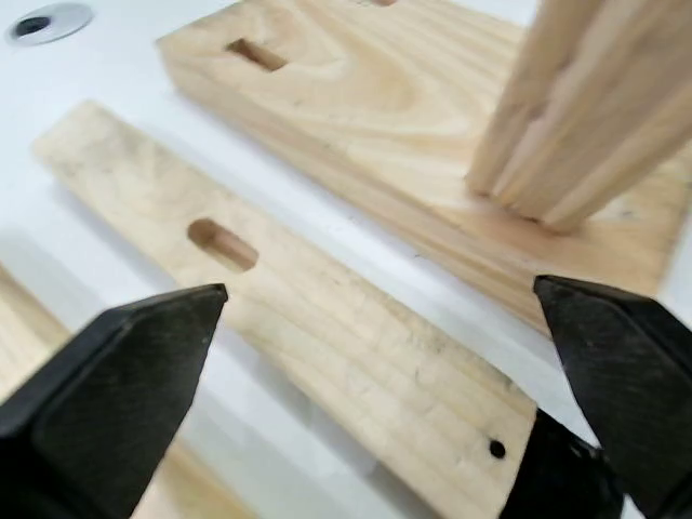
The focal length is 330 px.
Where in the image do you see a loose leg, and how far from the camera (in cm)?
(151, 195), 13.1 cm

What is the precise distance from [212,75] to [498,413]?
0.625 ft

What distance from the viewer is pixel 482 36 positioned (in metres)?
0.18

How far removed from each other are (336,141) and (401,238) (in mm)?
51

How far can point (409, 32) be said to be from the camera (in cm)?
18.2

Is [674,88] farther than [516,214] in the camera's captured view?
No

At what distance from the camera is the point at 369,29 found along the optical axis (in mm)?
181

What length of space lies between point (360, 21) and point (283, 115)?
8.8cm

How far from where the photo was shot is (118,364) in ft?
0.19

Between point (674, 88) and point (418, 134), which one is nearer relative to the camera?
point (674, 88)

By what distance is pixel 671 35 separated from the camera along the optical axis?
6.3cm

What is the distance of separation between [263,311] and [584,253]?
0.372ft

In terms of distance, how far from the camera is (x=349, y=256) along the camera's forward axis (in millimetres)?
142

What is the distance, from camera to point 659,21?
0.06m

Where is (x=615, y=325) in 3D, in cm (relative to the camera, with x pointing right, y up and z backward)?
(5.0, -1.0, -6.5)

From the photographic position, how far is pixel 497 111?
0.10 meters

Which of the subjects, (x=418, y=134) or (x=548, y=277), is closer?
(x=548, y=277)

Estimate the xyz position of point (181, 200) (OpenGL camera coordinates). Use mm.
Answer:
(-72, 30, -130)
